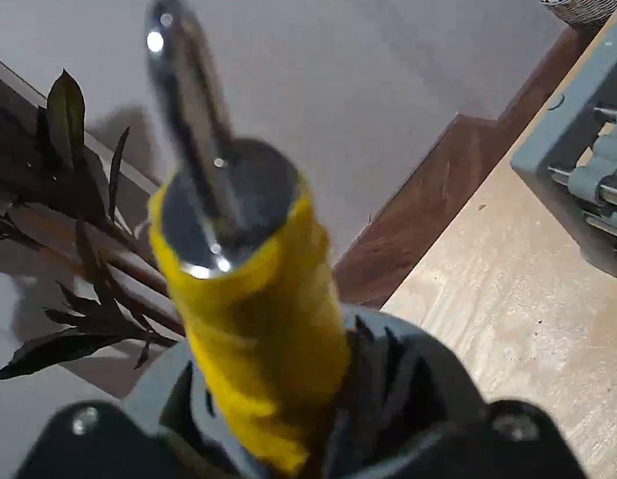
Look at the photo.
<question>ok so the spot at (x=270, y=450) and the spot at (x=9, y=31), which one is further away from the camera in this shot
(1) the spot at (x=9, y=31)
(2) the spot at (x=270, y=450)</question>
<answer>(1)</answer>
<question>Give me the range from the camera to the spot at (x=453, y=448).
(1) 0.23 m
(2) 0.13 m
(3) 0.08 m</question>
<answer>(3)</answer>
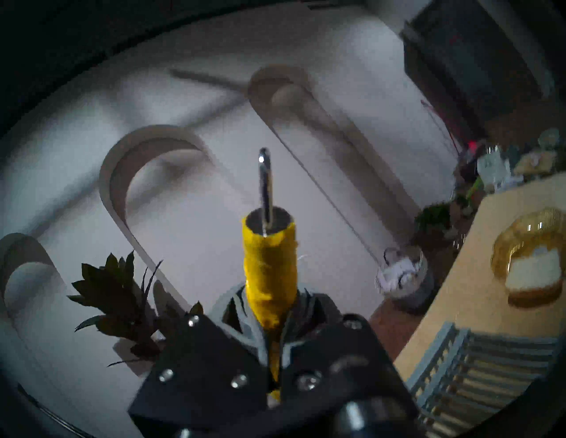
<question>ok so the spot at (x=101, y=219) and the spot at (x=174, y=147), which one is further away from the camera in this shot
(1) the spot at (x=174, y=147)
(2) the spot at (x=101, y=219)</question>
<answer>(1)</answer>
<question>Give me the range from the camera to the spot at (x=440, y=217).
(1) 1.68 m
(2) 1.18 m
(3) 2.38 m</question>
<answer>(1)</answer>
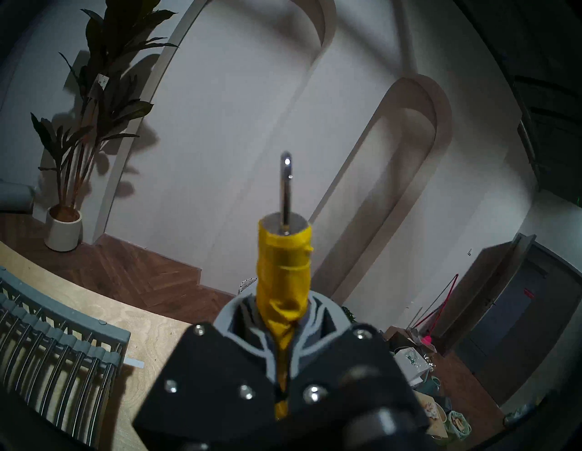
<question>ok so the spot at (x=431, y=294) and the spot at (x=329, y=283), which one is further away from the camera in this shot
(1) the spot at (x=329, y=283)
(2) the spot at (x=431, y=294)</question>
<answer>(2)</answer>
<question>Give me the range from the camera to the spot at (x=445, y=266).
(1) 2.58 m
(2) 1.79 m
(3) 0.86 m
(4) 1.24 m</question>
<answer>(1)</answer>
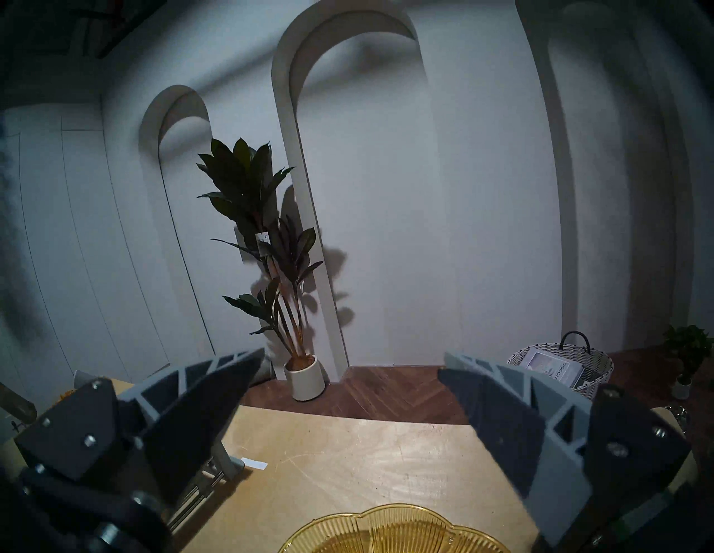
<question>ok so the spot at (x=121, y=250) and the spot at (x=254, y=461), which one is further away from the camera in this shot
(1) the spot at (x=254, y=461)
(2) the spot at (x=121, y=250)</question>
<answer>(2)</answer>
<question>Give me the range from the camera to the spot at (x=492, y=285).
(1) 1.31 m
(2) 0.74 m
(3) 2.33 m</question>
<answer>(1)</answer>
